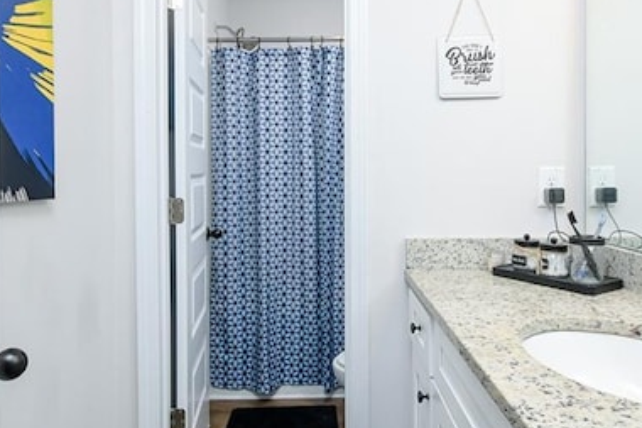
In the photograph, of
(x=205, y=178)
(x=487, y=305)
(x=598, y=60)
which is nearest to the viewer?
(x=487, y=305)

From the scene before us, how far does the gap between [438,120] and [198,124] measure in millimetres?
960

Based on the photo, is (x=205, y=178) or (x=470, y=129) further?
(x=205, y=178)

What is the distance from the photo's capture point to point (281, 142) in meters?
2.48

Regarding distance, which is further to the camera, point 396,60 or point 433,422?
point 396,60

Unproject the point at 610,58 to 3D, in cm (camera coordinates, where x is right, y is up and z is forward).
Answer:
(87, 47, 130)

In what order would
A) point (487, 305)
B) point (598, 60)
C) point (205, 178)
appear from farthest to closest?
1. point (205, 178)
2. point (598, 60)
3. point (487, 305)

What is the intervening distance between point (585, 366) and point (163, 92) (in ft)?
4.55

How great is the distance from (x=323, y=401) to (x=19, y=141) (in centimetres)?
196

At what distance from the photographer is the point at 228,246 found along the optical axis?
249 centimetres

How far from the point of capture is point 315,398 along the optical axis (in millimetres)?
2552

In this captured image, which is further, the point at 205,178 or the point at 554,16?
the point at 205,178

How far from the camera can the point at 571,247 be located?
4.35 ft

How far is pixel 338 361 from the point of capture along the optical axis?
216 cm

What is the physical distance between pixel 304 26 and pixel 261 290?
1625 mm

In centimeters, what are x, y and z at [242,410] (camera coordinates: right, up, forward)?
(-37, -97, 246)

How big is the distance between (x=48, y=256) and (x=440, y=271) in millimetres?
1056

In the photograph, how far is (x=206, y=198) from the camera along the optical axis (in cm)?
224

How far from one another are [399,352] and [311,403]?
115cm

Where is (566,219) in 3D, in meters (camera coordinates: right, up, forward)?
(0.81, -0.02, 1.47)

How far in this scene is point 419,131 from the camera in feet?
4.85

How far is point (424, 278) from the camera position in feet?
4.52

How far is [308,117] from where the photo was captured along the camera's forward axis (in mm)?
2451
